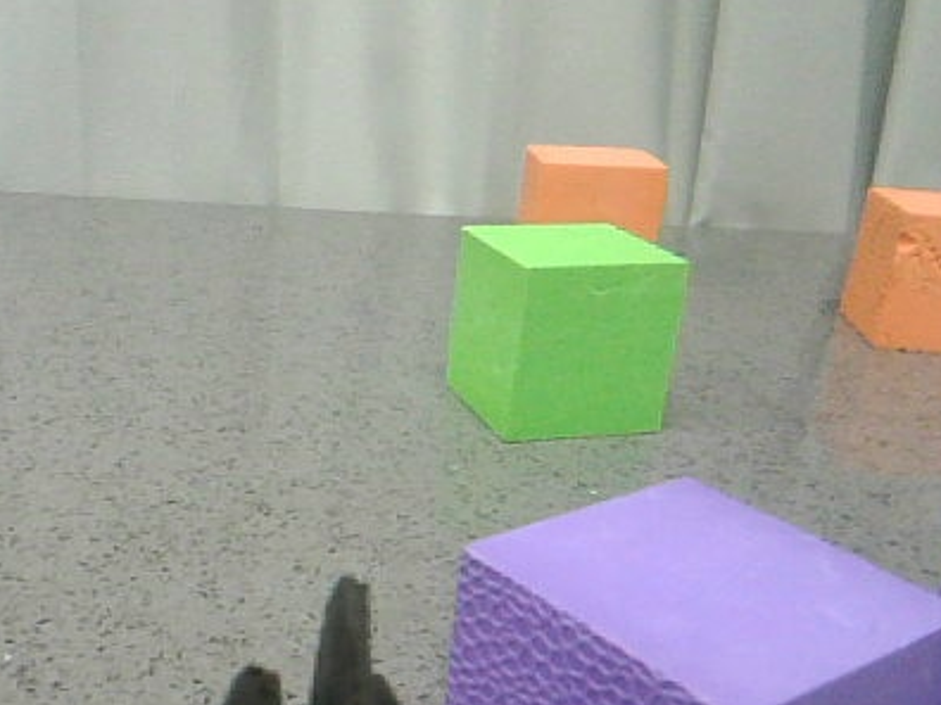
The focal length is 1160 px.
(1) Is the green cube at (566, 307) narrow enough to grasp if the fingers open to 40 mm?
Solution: No.
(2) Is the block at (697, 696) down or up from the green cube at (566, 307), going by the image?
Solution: Down.
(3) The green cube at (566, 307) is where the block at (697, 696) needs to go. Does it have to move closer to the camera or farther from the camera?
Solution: Farther.
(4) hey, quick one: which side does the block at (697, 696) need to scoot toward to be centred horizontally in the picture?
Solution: Left.
